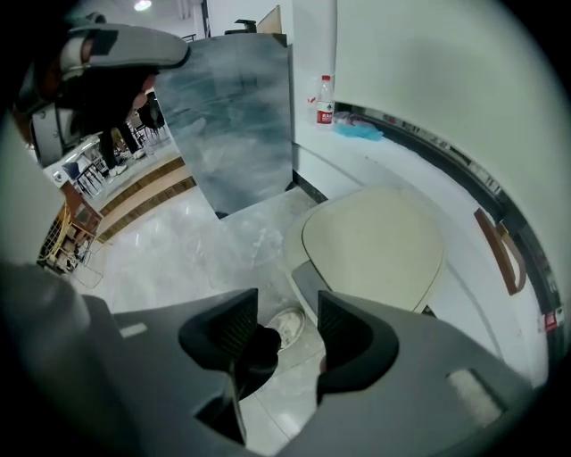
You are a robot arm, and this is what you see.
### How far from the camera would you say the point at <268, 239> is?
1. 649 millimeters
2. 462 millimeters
1

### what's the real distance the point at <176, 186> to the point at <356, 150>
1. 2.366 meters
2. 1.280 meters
2

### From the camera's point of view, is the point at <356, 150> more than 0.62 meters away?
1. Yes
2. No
2

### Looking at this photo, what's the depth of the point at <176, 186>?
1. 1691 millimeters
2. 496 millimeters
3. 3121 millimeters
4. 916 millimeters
4

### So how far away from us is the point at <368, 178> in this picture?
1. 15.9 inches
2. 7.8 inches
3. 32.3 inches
1

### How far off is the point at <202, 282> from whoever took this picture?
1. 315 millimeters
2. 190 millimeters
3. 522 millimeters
3

